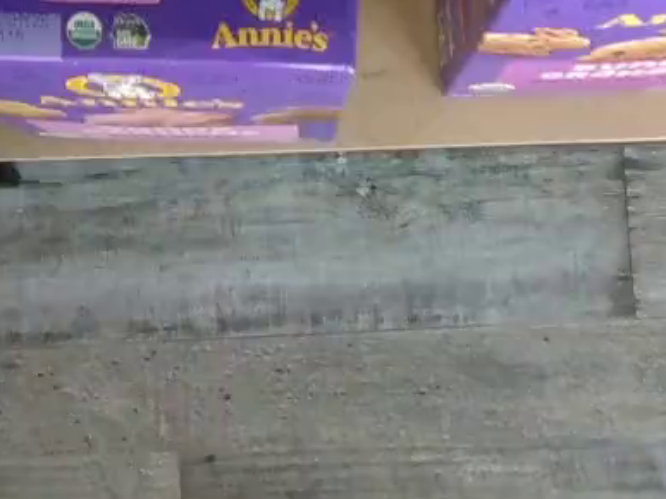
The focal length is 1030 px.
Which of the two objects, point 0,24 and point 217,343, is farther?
point 217,343

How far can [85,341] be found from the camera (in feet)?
1.783

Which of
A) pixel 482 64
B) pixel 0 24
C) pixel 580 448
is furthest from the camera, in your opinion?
pixel 580 448

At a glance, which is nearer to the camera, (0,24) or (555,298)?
(0,24)

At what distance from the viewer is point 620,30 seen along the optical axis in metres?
0.350

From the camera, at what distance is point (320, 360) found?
0.543 m

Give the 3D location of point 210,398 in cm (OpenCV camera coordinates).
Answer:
(-6.4, 7.8, 54.2)

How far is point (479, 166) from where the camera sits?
1.802 ft

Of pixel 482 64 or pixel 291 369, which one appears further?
pixel 291 369

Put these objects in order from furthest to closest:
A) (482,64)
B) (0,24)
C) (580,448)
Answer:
(580,448), (482,64), (0,24)

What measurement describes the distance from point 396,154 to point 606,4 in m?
0.236

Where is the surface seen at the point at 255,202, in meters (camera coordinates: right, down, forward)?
(-0.041, -0.025, 0.548)

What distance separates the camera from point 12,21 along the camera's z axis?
0.275 metres

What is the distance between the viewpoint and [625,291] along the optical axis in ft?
1.790

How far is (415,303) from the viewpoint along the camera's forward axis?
545mm

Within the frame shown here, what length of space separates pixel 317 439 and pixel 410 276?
98 millimetres

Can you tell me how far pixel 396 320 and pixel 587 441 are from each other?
0.115m

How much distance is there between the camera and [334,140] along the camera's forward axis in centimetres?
48.1

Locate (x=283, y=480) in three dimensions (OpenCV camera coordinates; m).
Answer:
(-0.026, 0.120, 0.539)

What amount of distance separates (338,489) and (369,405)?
0.046m

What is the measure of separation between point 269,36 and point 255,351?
0.948ft

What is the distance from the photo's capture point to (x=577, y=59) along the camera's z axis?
0.396 metres

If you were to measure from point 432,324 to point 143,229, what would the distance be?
0.160 meters
